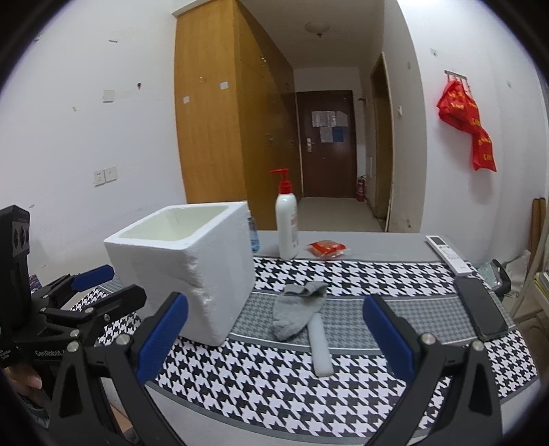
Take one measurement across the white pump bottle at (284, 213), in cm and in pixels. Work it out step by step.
Actual span ~ 4.7 cm
Endpoints: (275, 215), (297, 212)
Span in pixels = sqrt((297 - 275)**2 + (215 - 212)**2) = 22 px
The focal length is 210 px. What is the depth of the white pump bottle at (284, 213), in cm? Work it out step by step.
Distance from the camera = focal length * actual span / span in pixels = 210 * 4.7 / 22 = 44.9 cm
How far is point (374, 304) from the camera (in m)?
0.095
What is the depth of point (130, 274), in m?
0.242
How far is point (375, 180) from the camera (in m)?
2.620
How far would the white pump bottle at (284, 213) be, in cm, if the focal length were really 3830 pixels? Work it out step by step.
Distance from the camera = focal length * actual span / span in pixels = 3830 * 4.7 / 22 = 818.2 cm
